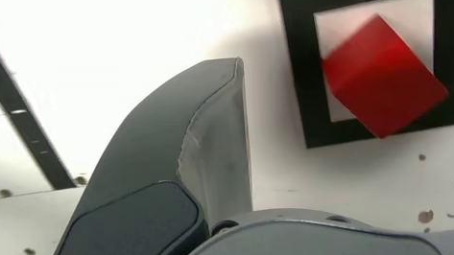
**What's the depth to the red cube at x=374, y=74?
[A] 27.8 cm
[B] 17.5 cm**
B

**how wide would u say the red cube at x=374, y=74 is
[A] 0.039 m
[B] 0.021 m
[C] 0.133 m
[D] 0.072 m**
A

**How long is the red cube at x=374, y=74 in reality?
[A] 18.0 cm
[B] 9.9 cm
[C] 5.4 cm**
C

